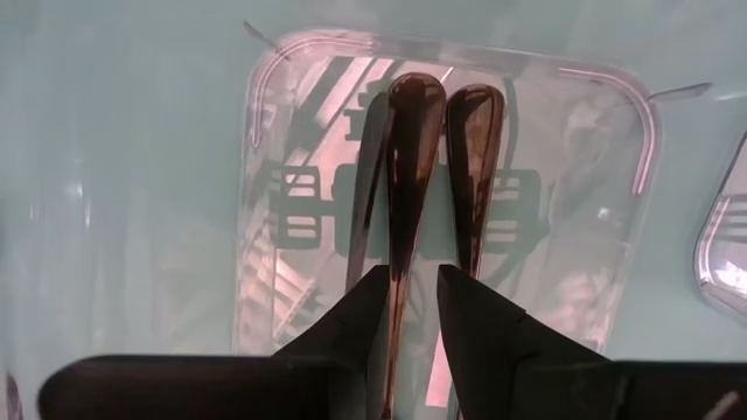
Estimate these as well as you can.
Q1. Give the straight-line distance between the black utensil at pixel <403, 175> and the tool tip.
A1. ~4.1 centimeters.

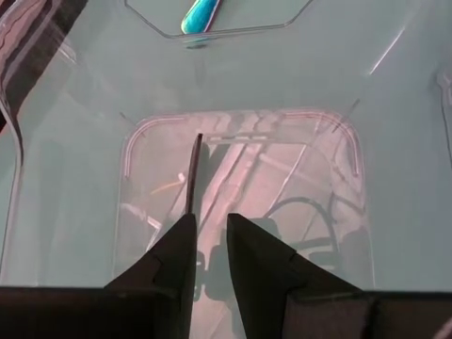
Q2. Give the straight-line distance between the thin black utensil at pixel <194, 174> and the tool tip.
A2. ~8.3 centimeters.

